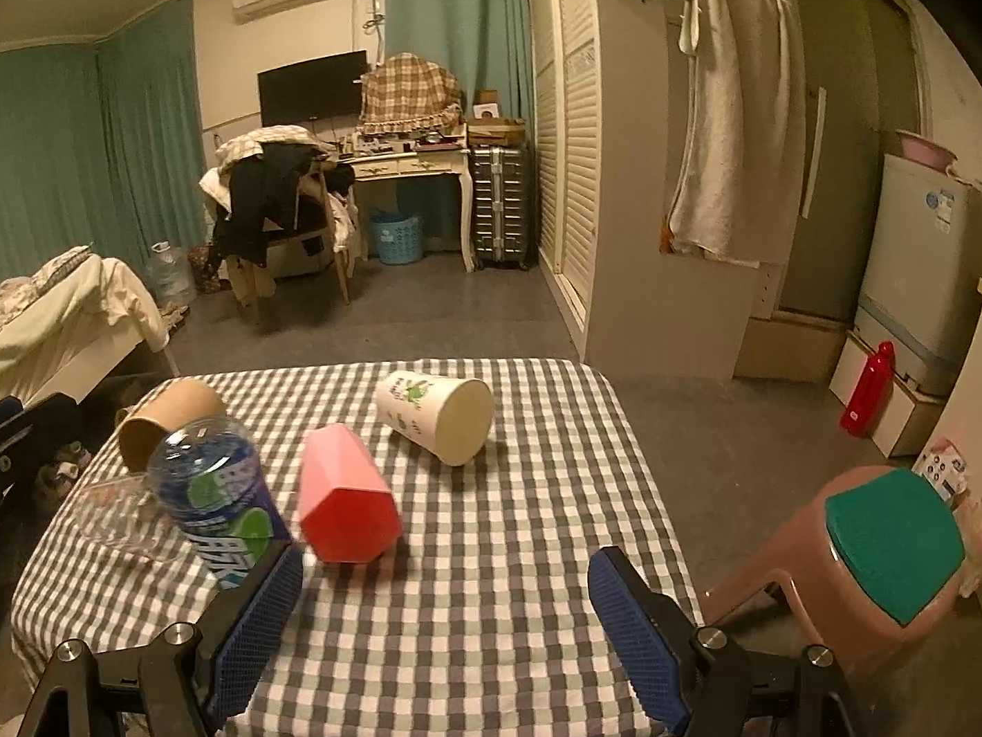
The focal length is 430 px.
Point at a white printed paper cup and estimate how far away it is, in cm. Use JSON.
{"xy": [439, 414], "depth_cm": 31.0}
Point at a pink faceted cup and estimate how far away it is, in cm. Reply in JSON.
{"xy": [344, 508], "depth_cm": 25.1}
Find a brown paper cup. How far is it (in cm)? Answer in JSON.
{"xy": [169, 419], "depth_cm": 29.6}
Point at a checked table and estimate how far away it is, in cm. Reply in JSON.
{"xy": [482, 632], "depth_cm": 23.4}
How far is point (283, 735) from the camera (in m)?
0.182
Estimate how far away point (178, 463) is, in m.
0.208
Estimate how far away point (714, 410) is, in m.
1.211
